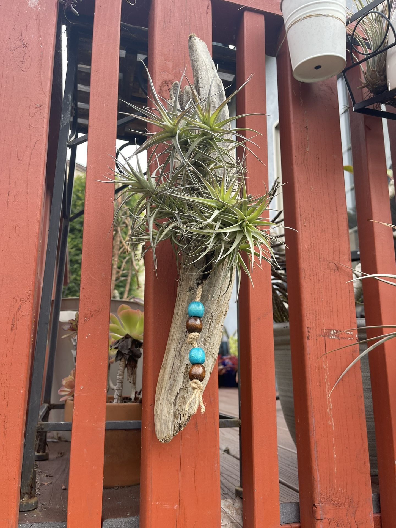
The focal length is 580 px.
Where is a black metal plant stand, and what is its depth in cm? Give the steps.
Location: (45, 304)
Endpoints: (34, 508), (75, 27)
Size in the image = √((75 − 34)² + (508 − 27)²) = 483 px
Real size ≈ 65.4 cm
Distance = focal length × real size ÷ size in the image = 580 × 65.4 ÷ 483 = 78.5 cm
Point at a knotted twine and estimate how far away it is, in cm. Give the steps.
Location: (195, 382)
Endpoints: (194, 413), (199, 284)
Size in the image = √((199 − 194)² + (413 − 284)²) = 129 px
Real size ≈ 13.4 cm
Distance = focal length × real size ÷ size in the image = 580 × 13.4 ÷ 129 = 60.2 cm
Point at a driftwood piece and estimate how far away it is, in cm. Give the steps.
Location: (186, 291)
Endpoints: (170, 440), (205, 44)
Size in the image = √((205 − 170)² + (440 − 44)²) = 398 px
Real size ≈ 44.5 cm
Distance = focal length × real size ÷ size in the image = 580 × 44.5 ÷ 398 = 64.8 cm
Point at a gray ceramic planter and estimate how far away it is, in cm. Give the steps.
Location: (288, 384)
Endpoints: (273, 338), (376, 447)
Size in the image = √((376 − 273)² + (447 − 338)²) = 150 px
Real size ≈ 25.1 cm
Distance = focal length × real size ÷ size in the image = 580 × 25.1 ÷ 150 = 97.1 cm
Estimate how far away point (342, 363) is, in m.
0.754
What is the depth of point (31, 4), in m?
0.740
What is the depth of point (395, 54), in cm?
76.8
